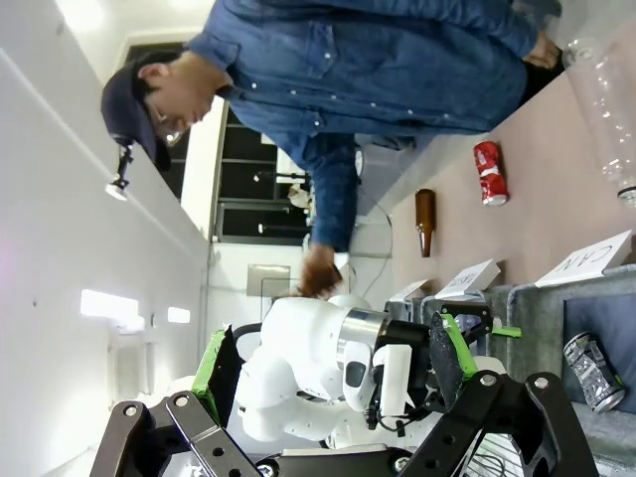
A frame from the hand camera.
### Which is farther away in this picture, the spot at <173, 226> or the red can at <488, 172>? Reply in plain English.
Of the two, the spot at <173, 226> and the red can at <488, 172>, the farther is the spot at <173, 226>.

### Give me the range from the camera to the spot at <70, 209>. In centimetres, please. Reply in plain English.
Seen from the camera, the spot at <70, 209> lies at a depth of 193 cm.

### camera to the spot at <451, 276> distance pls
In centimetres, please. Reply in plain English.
The z-distance from the camera to the spot at <451, 276> is 89 cm.

